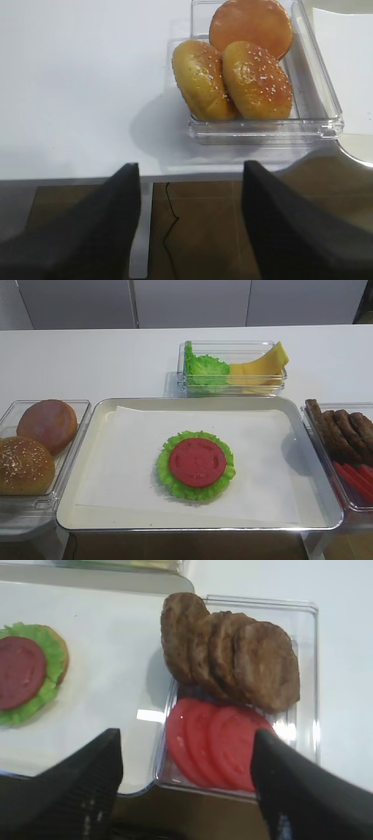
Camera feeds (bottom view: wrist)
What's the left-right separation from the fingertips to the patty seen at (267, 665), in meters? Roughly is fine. 0.08 meters right.
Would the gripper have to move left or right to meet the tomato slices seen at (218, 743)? I'm going with right.
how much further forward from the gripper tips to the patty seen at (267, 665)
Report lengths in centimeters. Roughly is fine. 15 centimeters or so.
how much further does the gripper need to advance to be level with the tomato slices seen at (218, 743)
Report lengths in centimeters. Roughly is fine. I'd say 10 centimeters.
